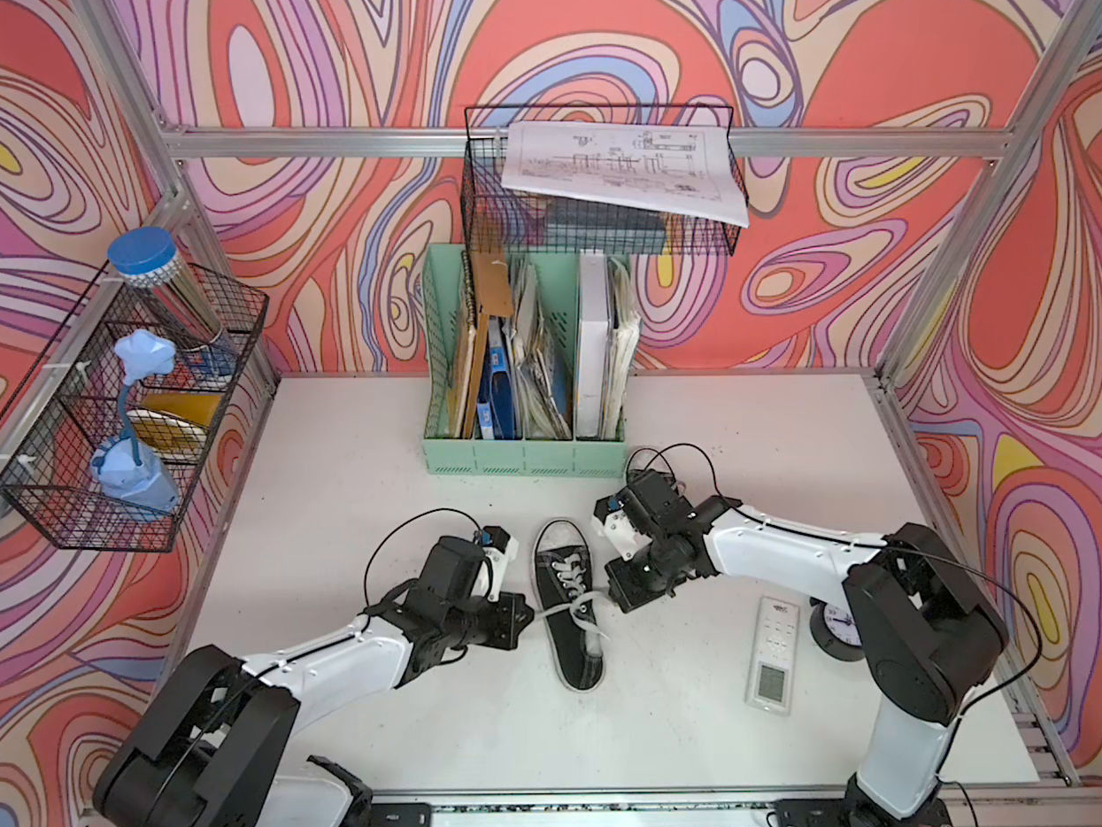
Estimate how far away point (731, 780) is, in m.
0.799
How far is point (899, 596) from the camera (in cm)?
49.5
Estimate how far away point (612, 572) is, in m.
0.826
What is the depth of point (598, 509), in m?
0.884
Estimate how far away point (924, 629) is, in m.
0.489
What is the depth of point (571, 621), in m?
0.873
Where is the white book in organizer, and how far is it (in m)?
(586, 426), 1.101 m
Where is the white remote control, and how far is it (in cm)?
(770, 668), 85.8 cm
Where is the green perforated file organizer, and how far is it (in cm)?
(443, 454), 104.0 cm
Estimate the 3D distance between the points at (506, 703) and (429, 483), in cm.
37.6
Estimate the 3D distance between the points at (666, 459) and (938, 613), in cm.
56.3
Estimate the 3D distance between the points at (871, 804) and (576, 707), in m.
0.348
